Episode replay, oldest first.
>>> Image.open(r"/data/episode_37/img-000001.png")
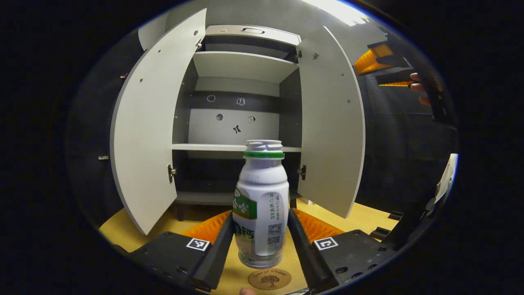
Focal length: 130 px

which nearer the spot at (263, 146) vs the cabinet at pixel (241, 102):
the spot at (263, 146)
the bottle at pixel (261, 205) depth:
3.9 inches
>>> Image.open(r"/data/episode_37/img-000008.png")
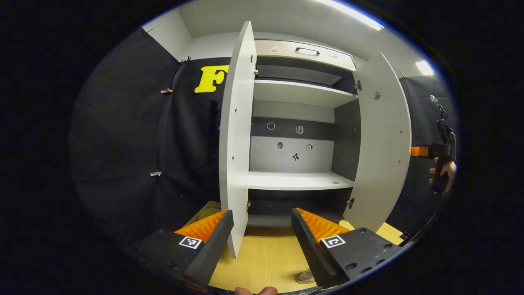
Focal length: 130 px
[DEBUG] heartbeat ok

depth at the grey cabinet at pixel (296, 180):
21.6 inches
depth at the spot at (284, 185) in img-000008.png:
18.8 inches
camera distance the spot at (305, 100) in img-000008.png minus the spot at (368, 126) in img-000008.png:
10.5 inches
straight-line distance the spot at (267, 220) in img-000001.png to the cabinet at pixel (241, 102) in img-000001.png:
27.3 inches
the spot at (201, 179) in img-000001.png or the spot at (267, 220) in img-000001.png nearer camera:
the spot at (267, 220) in img-000001.png
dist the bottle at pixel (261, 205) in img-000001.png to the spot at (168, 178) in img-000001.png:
14.0 inches
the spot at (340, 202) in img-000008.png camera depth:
20.9 inches
